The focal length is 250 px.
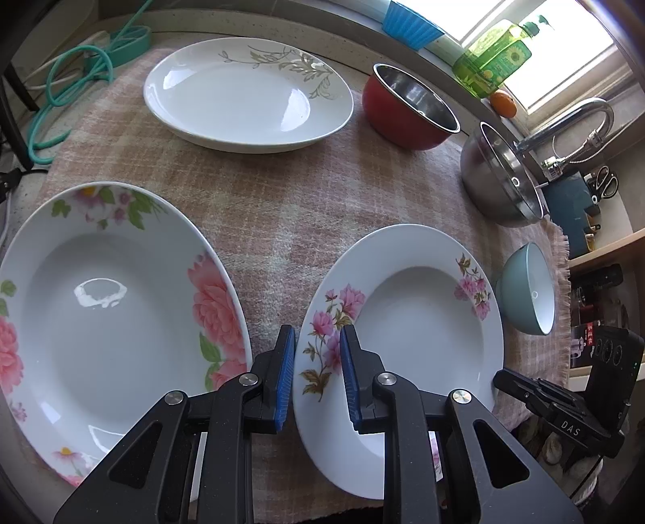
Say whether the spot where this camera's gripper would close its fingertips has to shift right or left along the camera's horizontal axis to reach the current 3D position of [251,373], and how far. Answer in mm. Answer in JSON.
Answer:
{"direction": "left", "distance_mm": 24}

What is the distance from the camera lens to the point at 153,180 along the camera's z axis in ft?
0.43

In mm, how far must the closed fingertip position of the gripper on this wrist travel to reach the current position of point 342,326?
14

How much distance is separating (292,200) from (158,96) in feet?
0.44

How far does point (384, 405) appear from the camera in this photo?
0.07 m

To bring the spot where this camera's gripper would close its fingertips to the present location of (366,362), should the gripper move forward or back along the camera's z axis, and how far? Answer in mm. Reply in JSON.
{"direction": "back", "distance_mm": 39}

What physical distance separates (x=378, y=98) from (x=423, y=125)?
4.8 centimetres

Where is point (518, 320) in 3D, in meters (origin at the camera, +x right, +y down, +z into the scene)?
(0.214, 0.056, 0.196)

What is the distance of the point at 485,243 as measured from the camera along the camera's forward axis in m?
0.25

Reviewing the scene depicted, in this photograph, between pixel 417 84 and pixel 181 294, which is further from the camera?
pixel 417 84

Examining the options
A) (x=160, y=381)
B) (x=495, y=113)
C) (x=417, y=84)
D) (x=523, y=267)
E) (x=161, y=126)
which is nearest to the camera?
(x=160, y=381)

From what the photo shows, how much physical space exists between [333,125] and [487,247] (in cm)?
22.8

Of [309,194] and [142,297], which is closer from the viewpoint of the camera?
[142,297]

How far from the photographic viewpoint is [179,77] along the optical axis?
14.2 centimetres

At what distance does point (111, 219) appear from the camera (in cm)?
9.6

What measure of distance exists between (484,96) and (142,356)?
642 millimetres

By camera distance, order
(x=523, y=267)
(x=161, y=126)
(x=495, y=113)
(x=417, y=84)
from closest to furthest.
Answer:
1. (x=161, y=126)
2. (x=523, y=267)
3. (x=417, y=84)
4. (x=495, y=113)

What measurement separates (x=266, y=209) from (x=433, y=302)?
0.14 meters

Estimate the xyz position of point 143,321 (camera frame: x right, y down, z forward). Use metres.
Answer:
(-0.098, 0.030, 0.111)

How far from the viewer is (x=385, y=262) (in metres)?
0.15

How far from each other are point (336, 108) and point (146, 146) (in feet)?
0.53

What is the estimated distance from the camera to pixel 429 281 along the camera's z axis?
0.575 feet

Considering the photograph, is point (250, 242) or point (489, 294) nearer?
point (250, 242)

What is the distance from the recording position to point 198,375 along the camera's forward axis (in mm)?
104

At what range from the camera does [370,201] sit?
0.627ft

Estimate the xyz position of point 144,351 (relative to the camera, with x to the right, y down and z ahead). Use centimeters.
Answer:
(-9.7, 4.7, 10.8)

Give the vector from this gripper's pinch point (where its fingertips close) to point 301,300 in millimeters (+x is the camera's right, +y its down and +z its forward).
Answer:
(-10, -15, 19)
